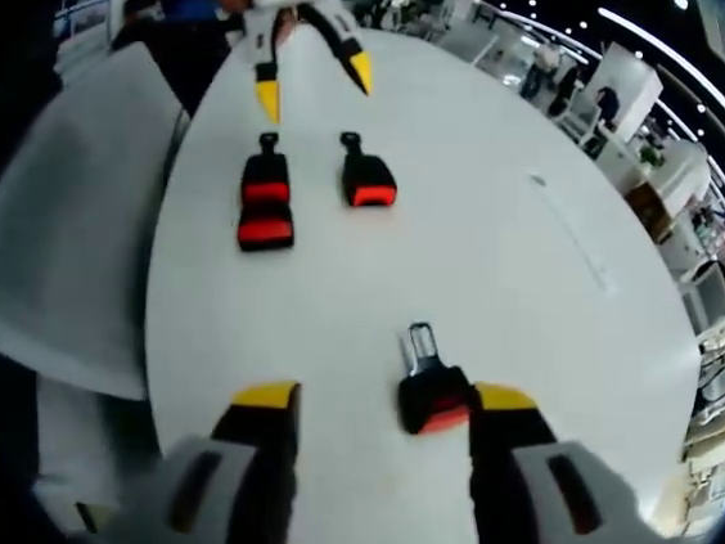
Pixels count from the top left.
what is distance of the spot at pixel (273, 355) to the camera 7.6 in
Compute the norm of the vector from the spot at pixel (424, 477) to the spot at pixel (273, 355). 6.0 in
Tell me the distance from the viewpoint to the spot at pixel (328, 449). 6.4 in
Which is the more distant of the spot at pixel (424, 477) and the spot at pixel (363, 139)? the spot at pixel (363, 139)
Say the depth of the spot at pixel (327, 248). 10.0 in
